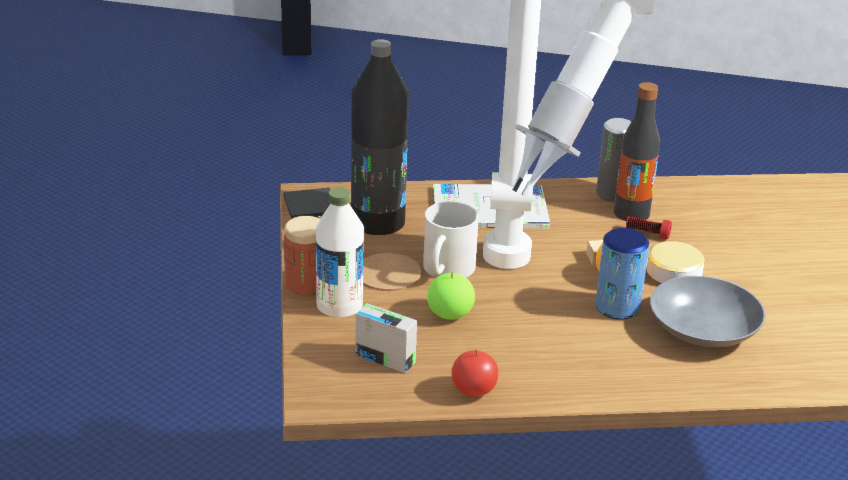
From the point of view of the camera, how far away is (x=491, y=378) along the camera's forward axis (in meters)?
1.790

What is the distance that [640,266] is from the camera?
193.6 cm

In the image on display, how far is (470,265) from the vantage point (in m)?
2.059

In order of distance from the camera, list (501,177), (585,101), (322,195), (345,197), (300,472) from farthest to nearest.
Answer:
(300,472) > (322,195) > (501,177) > (345,197) > (585,101)

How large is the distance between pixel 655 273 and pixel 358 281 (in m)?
0.460

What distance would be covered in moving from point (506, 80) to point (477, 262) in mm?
301

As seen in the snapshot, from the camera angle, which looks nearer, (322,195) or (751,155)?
(322,195)

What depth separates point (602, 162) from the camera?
7.372 feet

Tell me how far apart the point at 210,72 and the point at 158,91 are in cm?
23.0

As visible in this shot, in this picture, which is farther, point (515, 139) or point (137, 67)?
point (137, 67)

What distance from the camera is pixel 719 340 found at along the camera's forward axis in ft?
6.165

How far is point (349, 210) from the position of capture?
1.900 m

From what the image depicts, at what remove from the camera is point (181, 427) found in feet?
10.433

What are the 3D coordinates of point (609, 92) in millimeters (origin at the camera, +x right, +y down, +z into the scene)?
(659, -524, 4808)

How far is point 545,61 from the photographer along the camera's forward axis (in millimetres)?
5016

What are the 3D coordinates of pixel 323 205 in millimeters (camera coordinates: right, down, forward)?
(-164, -56, 2212)

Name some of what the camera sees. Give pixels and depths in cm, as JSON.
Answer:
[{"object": "bolt", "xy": [650, 226], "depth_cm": 217.1}, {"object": "tile", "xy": [307, 202], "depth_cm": 221.9}]

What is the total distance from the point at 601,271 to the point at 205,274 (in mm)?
1970
